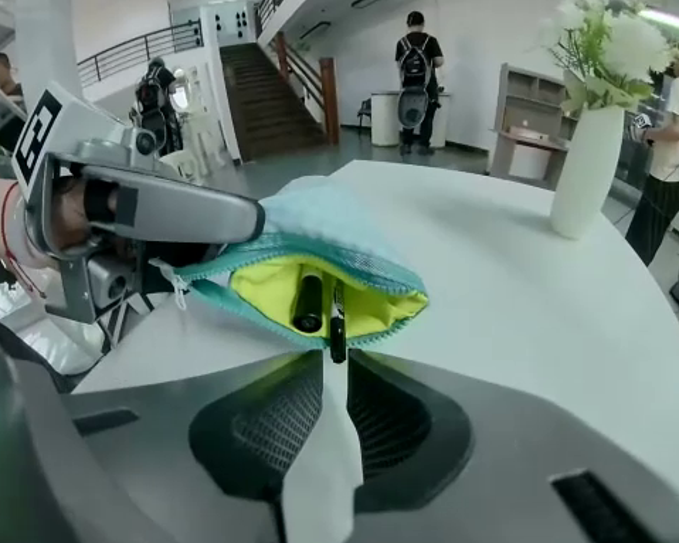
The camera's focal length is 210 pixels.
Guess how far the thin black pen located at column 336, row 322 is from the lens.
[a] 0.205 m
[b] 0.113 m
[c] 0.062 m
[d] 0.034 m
b
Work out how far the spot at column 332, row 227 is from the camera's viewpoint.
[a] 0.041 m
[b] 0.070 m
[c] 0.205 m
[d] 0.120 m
d
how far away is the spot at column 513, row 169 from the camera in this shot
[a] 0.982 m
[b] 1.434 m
b
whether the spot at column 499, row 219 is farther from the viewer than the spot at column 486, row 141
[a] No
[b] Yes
a
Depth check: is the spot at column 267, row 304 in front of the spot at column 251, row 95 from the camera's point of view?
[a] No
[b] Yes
b
